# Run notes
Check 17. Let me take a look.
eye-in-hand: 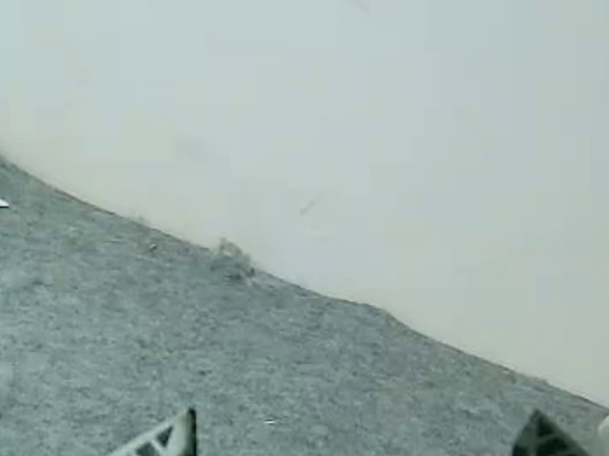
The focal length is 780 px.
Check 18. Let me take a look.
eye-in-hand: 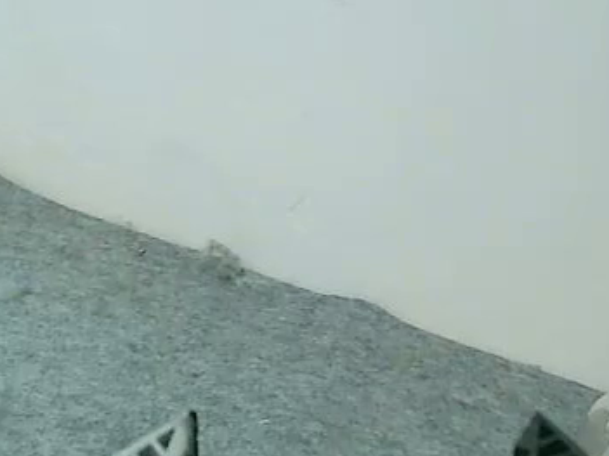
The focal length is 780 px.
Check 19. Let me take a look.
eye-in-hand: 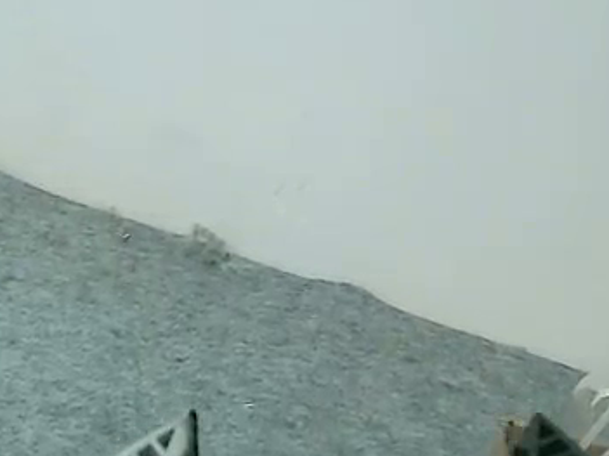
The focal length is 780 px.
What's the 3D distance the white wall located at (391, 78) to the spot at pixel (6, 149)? That's roughly 26.9cm.
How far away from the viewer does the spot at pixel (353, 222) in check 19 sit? About 48.2cm from the camera.
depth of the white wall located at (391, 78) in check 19 That's 44.6cm.
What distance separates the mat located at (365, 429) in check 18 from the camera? The mat located at (365, 429) in check 18 sits about 37.9cm away.
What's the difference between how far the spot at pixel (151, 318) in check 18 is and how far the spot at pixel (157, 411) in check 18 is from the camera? Roughly 7.3cm farther from the camera.
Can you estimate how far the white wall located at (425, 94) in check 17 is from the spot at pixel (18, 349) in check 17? Straight line: 25.7cm.
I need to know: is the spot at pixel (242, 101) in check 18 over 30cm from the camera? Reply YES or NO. YES
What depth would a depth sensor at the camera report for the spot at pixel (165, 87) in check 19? The depth is 48.7cm.
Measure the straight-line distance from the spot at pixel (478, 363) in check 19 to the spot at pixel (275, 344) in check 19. The distance is about 12.0cm.
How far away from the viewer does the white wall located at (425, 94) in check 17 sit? About 44.8cm.
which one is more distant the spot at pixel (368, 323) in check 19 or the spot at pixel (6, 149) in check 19 The spot at pixel (6, 149) in check 19 is more distant.
